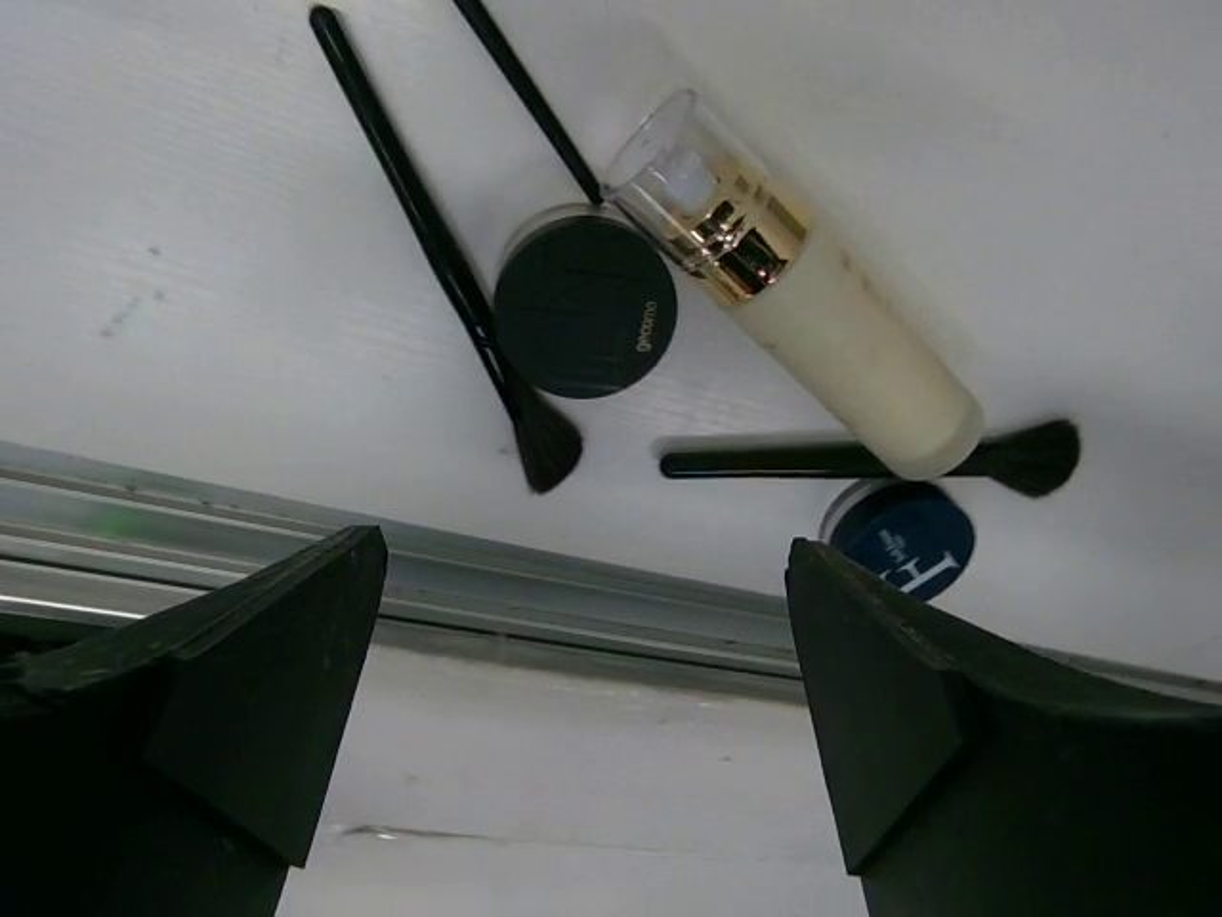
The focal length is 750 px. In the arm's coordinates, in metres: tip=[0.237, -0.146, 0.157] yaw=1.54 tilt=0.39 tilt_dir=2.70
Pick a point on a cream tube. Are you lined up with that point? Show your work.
Cream tube: at (684, 180)
Spot straight below the gripper: (537, 337)
Offset right in the picture: about 0.046 m
Offset up in the picture: about 0.049 m
Picture right, in the arm's axes = (cos(yaw), sin(yaw)) = (cos(1.54), sin(1.54)) = (0.031, 1.000)
Picture up, in the arm's axes = (-sin(yaw), cos(yaw)) = (-1.000, 0.031)
Move = offset right * picture right + offset up * picture up = 0.046 * (0.031, 1.000) + 0.049 * (-1.000, 0.031) = (-0.048, 0.048) m
Goal = tip + move = (0.237, -0.146) + (-0.048, 0.048) = (0.189, -0.098) m
Length of the move = sqrt((-0.048)^2 + 0.048^2) = 0.068 m
Lined up (within 0.02 m)? 0.068 >= 0.02, so no
